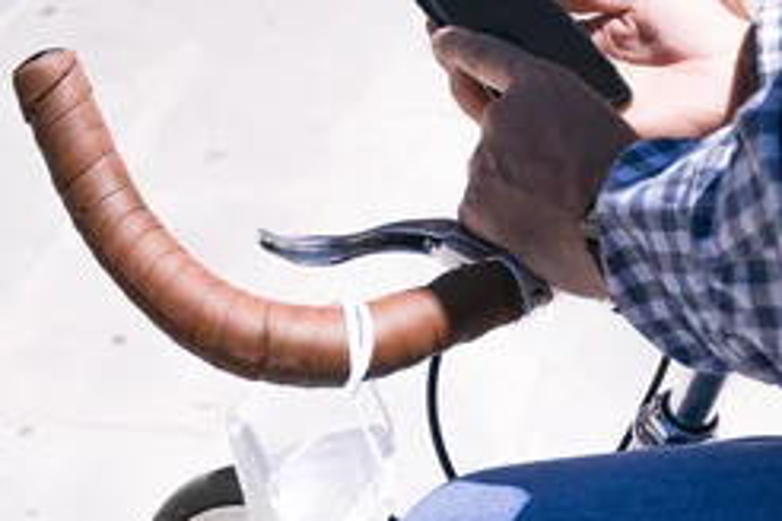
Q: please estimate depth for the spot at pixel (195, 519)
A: approximately 171 centimeters
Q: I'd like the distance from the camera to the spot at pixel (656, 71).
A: approximately 146 centimeters
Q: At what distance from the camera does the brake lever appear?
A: approximately 133 centimeters
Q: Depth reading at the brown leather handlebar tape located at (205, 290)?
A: approximately 131 centimeters
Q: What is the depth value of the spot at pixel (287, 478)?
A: approximately 147 centimeters
